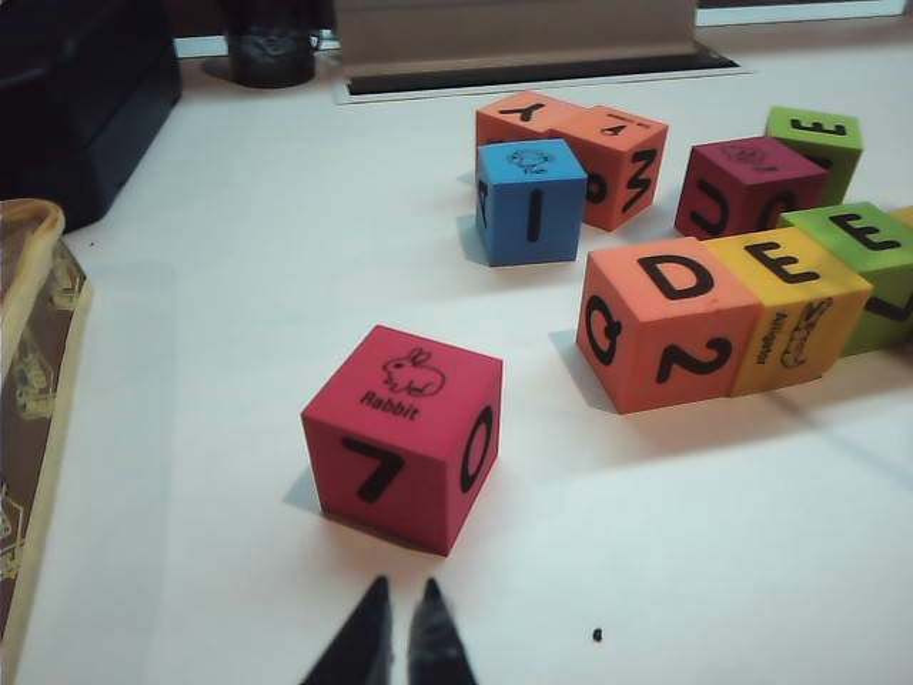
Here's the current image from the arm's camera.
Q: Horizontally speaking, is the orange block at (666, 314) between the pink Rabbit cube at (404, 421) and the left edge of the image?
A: No
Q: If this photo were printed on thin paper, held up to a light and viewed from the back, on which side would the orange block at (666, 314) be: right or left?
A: Left
